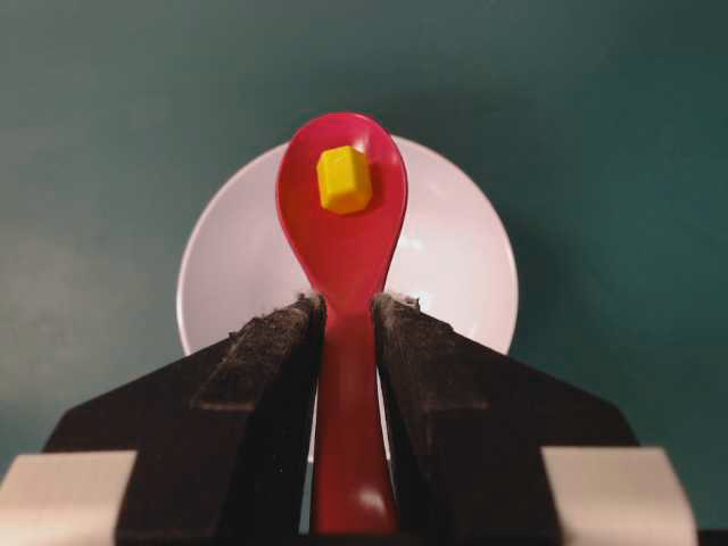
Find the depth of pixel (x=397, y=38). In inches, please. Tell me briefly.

It's 17.4 inches away.

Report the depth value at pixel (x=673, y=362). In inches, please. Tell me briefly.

It's about 14.9 inches away.

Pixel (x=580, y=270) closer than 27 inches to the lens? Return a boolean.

true

